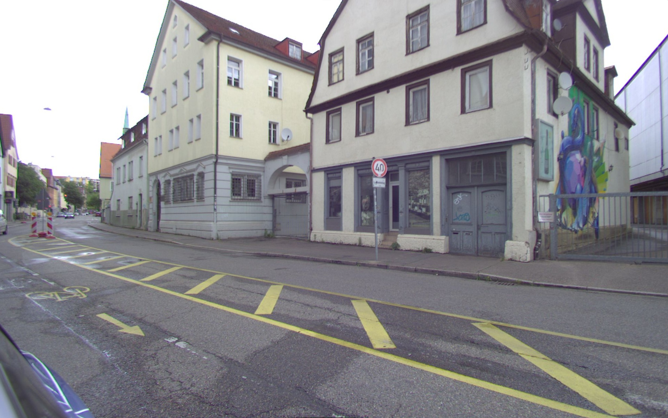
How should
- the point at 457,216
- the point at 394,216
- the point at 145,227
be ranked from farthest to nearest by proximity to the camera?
the point at 145,227, the point at 394,216, the point at 457,216

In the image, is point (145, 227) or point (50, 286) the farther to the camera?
point (145, 227)

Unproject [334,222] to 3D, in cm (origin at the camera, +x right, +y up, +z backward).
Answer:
(25, -68, -1650)

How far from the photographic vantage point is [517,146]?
10653 mm

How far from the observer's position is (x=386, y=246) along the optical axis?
13934 mm

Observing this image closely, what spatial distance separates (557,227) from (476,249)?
2393 mm

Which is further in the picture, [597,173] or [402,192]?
[597,173]

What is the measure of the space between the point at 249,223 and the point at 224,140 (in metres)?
4.81

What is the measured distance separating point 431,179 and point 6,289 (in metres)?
12.0

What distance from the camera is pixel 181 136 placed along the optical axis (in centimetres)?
2213

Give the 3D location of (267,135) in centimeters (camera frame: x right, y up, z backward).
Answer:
(-376, 426, -2111)

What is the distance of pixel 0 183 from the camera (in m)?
42.9

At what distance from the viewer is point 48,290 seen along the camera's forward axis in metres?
6.70

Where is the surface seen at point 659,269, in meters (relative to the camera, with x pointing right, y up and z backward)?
(8.30, -1.51, -8.72)

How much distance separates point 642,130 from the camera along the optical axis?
36.0 m

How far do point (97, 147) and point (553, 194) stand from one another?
215ft

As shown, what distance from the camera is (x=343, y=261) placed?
36.6 feet

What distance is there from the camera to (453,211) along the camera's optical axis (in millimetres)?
12433

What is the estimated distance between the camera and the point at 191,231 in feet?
68.1

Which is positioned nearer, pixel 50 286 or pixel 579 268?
pixel 50 286

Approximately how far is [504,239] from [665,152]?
103 ft

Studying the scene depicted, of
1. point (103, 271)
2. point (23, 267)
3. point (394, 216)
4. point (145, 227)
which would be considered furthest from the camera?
point (145, 227)

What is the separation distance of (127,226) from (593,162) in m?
35.5
